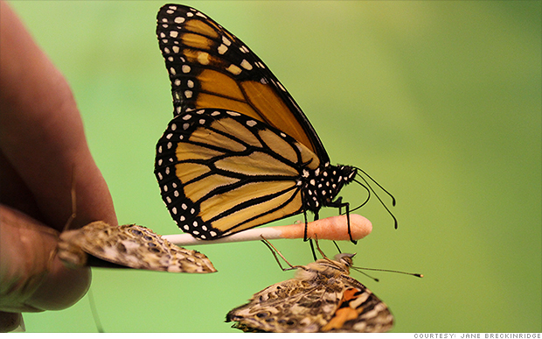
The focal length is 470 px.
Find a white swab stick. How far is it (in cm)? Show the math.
Location: (290, 232)
Endpoints: (164, 237), (371, 225)
Apparent size = √((371 - 164)² + (237 - 225)²) = 207 px
Real size ≈ 4.6 cm
Distance = focal length · real size / apparent size = 470 · 4.6 / 207 = 10.4 cm
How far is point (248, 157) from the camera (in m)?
0.12
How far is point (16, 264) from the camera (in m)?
0.10
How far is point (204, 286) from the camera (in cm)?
16.0
